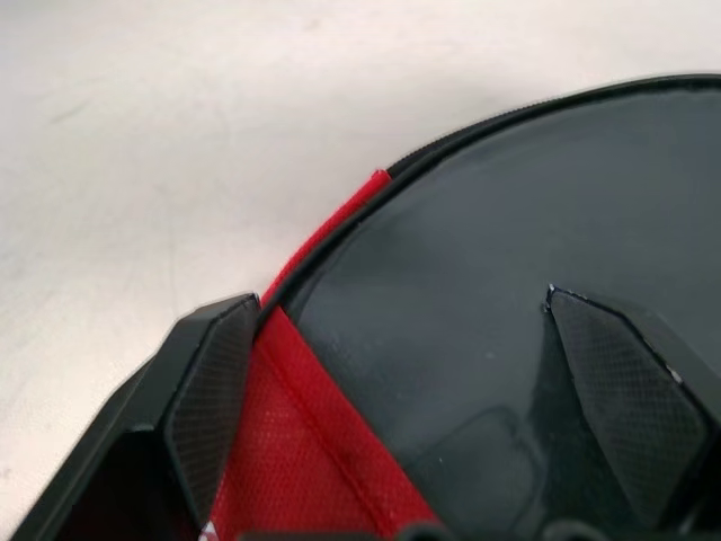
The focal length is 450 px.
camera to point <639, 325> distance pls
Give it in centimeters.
about 7.5 cm
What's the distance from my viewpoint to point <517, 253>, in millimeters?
about 113 mm
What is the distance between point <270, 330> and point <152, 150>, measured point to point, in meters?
about 0.106 m
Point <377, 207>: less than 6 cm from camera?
no
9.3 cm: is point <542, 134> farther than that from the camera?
yes
